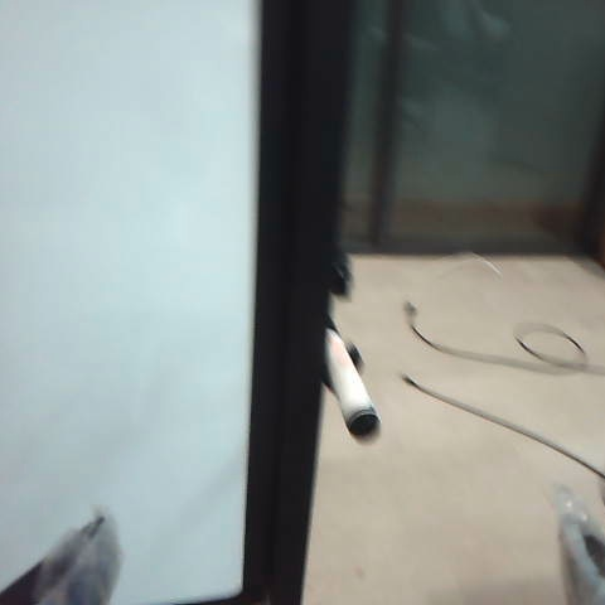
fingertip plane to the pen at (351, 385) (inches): 6.1
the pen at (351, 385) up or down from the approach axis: down
